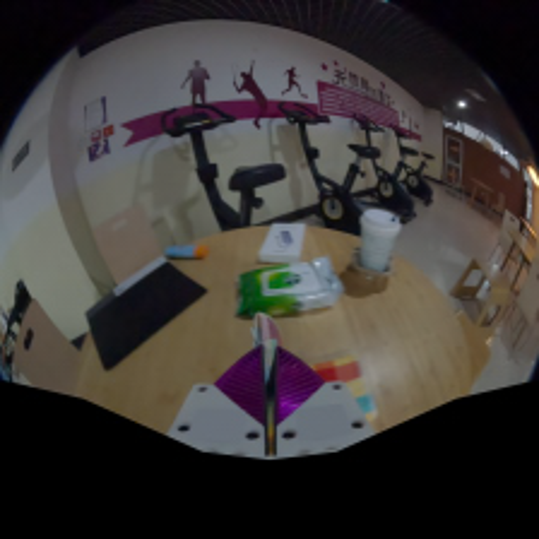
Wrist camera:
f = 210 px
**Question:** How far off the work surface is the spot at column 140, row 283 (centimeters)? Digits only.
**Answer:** 1.5

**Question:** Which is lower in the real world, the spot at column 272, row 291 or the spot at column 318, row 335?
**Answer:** spot at column 318, row 335

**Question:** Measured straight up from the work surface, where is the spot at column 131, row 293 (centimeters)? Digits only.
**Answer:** 1.5

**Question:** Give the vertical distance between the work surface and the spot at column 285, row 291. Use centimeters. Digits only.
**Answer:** 3.9

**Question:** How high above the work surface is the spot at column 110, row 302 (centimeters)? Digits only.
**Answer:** 1.8

